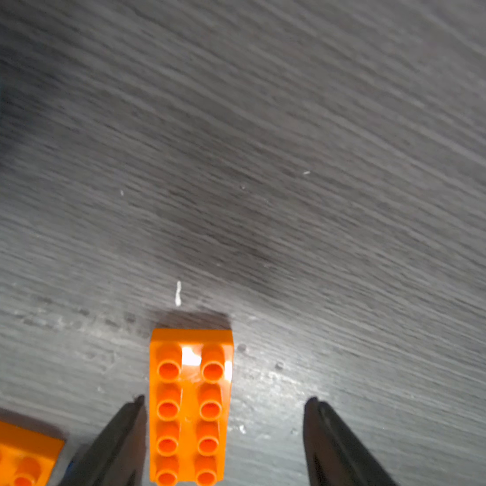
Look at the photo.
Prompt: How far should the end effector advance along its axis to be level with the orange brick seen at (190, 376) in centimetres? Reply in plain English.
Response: 1.6 cm more.

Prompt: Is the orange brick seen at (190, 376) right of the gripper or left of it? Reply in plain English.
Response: Should be left.

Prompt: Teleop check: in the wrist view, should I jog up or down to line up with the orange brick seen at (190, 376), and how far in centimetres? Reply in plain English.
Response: Approximately 0.1 cm up.

